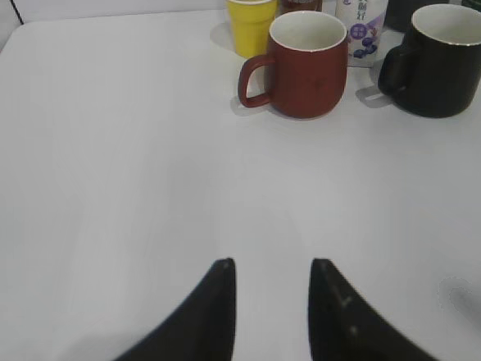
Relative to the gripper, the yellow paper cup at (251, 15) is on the left.
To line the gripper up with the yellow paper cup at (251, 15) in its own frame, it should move 17 millimetres left and 86 millimetres up.
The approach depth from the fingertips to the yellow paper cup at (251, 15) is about 403 millimetres.
